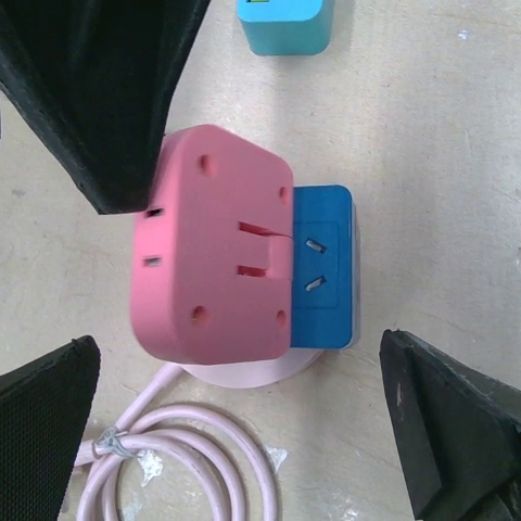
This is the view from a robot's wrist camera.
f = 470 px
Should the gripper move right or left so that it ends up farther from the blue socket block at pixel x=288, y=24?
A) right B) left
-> B
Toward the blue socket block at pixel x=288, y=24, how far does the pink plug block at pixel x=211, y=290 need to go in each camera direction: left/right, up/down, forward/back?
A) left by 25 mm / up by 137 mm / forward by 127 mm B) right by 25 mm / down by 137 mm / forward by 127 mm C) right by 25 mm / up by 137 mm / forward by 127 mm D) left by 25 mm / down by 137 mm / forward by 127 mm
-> C
